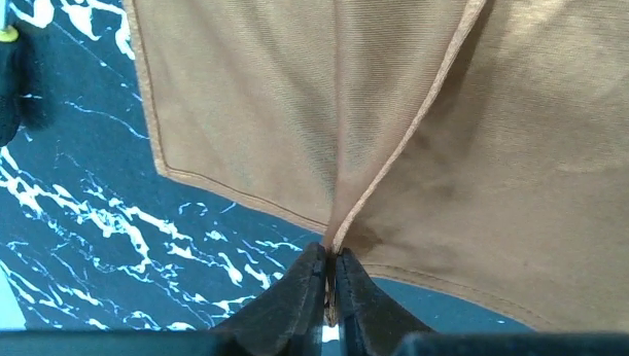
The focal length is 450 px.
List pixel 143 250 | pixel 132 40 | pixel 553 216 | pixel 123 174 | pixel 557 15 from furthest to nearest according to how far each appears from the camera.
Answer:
pixel 143 250, pixel 123 174, pixel 132 40, pixel 553 216, pixel 557 15

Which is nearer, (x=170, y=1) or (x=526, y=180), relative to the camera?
(x=526, y=180)

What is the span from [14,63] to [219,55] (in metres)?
0.143

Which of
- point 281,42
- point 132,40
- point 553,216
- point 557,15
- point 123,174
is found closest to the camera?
point 557,15

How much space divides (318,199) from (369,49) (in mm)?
78

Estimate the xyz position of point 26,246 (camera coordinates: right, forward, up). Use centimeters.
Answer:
(-24.7, 38.8, -5.9)

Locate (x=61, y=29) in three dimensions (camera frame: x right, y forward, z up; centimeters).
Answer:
(-12.7, 23.2, 7.5)

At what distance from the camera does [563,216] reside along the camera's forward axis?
144 millimetres

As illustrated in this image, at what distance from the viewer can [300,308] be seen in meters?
0.089

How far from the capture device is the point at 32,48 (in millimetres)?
252

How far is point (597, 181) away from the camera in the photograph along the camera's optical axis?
0.445ft

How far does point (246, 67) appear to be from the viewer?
0.607ft

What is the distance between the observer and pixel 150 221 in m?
0.275

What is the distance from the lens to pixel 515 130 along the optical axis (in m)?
0.142

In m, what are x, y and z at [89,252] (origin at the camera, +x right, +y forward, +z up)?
(-0.167, 0.335, -0.056)

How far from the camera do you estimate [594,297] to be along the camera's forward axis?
15.0 centimetres

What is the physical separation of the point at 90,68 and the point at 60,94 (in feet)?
0.124

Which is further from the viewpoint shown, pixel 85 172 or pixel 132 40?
pixel 85 172

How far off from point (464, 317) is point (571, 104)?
0.338ft

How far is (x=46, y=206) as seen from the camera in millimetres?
332

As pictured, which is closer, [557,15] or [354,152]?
[557,15]

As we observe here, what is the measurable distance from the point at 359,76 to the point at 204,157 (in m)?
0.108

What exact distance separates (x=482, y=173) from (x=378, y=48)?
0.184ft
